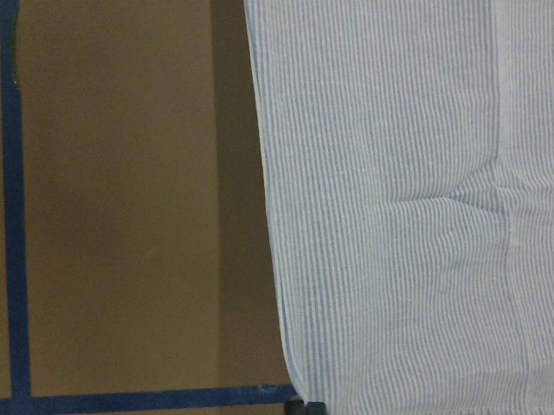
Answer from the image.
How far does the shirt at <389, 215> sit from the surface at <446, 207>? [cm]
about 3.4cm

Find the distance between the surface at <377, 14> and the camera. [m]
about 0.214m

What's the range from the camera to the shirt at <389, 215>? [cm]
about 21.3cm

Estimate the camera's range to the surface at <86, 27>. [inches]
about 8.1in

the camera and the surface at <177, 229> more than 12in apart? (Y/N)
N

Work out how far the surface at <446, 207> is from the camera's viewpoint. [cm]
about 21.9cm

